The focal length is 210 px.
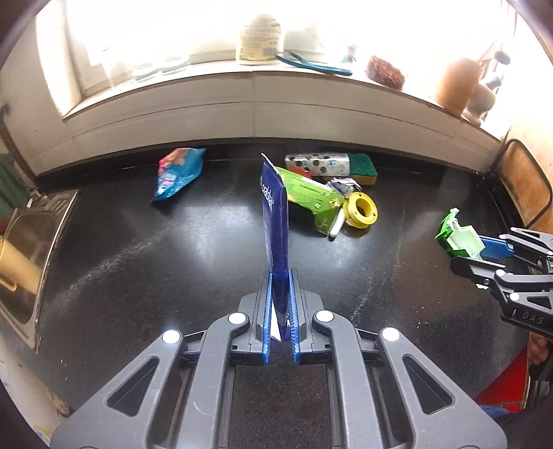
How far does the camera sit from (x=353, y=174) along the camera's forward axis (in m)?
0.34

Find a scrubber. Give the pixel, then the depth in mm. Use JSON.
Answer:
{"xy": [385, 73], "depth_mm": 249}

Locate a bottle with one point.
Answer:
(260, 38)

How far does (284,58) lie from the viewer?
0.26 metres

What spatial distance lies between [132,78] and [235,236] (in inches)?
14.08

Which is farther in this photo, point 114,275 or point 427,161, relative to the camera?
point 427,161

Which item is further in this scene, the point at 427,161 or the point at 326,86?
the point at 427,161

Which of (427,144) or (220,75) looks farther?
(427,144)

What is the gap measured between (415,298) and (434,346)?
0.291 ft

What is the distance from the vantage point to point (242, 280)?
0.872 feet

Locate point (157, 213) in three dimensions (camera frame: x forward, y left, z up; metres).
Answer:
(0.315, 0.200, 0.017)

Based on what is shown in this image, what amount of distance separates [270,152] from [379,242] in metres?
0.24

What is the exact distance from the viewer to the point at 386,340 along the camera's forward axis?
0.201ft

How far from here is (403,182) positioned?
38.9 cm

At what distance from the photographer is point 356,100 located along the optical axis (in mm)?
281

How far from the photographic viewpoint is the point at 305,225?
0.32 meters

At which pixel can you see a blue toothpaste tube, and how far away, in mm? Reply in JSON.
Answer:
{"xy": [275, 221], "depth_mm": 95}

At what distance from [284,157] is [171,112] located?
219 mm

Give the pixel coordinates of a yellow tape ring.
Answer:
[362,209]

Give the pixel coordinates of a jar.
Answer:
(455, 85)

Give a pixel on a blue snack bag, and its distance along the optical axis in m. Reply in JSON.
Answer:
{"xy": [177, 173], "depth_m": 0.328}

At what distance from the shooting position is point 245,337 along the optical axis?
7.0 cm

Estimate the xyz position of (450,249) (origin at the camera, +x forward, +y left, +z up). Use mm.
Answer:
(299, -325, -48)
